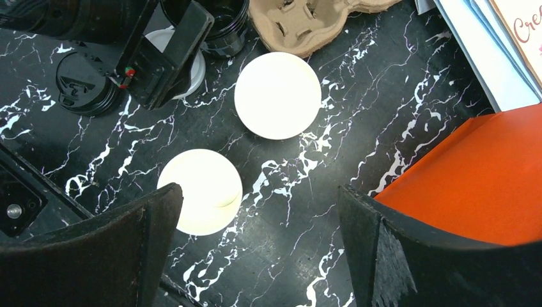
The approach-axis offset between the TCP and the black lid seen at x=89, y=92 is 214mm.
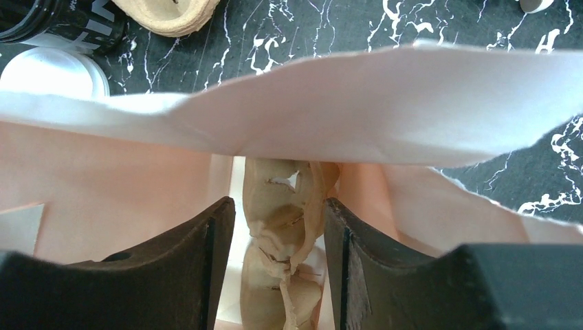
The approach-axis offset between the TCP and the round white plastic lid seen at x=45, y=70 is 167mm.
